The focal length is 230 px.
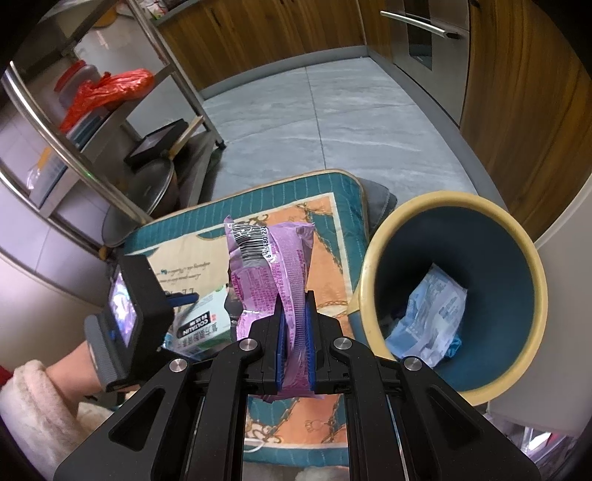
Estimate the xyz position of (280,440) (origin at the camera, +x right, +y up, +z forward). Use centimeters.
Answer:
(-1.9, -22.4, 18.9)

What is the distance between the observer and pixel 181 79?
57.5 centimetres

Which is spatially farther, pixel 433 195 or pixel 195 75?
pixel 195 75

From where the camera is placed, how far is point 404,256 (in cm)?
31.9

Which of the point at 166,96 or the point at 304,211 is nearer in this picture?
the point at 304,211

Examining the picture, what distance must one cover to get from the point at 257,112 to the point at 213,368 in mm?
1155

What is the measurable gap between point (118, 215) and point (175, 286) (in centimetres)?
41.1

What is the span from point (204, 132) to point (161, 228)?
0.597 meters

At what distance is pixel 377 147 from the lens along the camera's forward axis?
654 millimetres

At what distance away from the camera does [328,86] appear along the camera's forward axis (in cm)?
94.0

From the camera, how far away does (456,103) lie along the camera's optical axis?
0.429 m

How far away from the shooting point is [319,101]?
2.885 feet

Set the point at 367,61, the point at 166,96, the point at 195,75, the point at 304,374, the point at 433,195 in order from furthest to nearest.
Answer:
the point at 195,75
the point at 367,61
the point at 166,96
the point at 433,195
the point at 304,374

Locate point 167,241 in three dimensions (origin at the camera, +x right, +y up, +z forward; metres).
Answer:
(-0.246, 0.006, 0.385)

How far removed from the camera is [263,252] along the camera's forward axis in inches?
4.47

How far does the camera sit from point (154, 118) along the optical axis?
0.850m

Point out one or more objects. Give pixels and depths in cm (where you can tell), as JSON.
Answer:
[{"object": "crumpled purple wrapper", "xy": [266, 266], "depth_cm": 11.3}, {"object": "bin", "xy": [455, 197], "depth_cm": 23.7}, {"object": "box", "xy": [201, 326], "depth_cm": 25.5}, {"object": "steel rack", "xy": [110, 122]}, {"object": "pale blue wrapper", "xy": [429, 315], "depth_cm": 31.5}]

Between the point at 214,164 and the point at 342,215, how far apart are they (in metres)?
0.738
